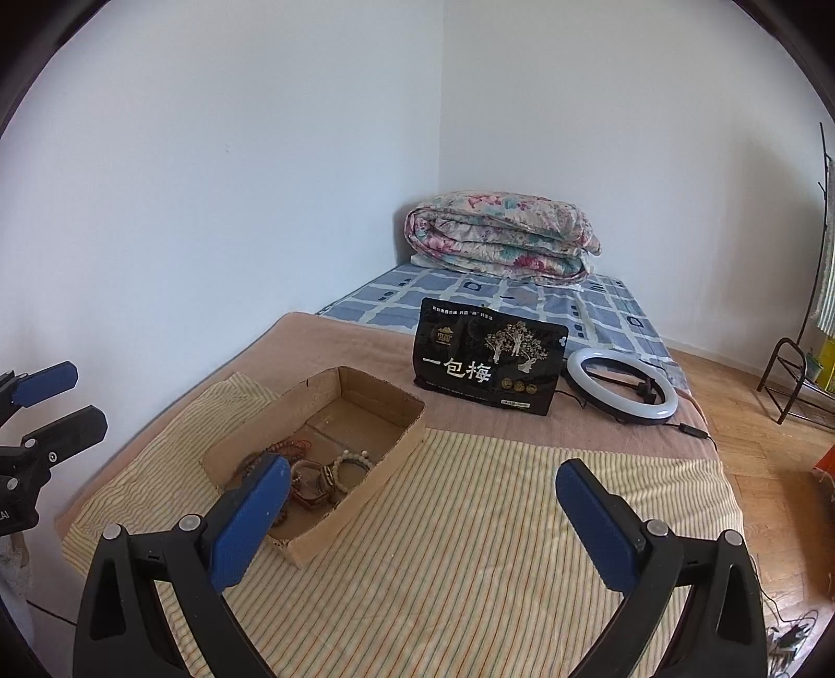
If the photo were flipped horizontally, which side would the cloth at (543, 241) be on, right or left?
left
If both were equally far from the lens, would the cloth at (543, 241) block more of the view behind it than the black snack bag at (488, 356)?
yes
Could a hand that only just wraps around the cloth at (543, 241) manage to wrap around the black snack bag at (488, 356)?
yes
